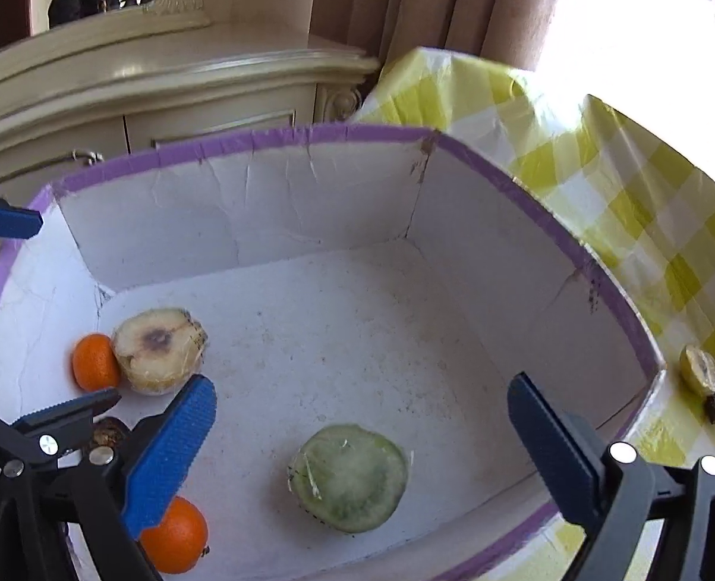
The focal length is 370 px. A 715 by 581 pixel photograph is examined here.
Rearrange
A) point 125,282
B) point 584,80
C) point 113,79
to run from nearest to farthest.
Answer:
point 125,282 → point 113,79 → point 584,80

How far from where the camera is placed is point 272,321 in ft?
0.884

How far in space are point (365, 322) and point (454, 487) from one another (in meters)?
0.138

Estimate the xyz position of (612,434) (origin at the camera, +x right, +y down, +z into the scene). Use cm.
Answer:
(13.1, 7.6, 14.5)

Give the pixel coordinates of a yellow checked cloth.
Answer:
[692, 254]

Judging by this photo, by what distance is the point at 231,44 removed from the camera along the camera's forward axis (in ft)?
1.483

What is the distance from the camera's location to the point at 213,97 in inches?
15.08

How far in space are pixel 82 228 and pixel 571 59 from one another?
2.178ft

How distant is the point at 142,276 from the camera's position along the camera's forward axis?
265 mm

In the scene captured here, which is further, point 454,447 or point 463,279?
point 463,279

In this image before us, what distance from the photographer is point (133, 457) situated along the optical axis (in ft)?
0.223

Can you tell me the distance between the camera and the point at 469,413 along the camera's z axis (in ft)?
0.771

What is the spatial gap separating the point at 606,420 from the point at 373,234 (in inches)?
9.63

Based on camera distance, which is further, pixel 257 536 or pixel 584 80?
pixel 584 80

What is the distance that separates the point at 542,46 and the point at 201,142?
428 mm

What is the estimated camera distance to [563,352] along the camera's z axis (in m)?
0.204

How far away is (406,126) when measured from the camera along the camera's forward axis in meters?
0.259

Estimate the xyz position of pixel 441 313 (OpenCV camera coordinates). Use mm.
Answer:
(68, 19, 292)
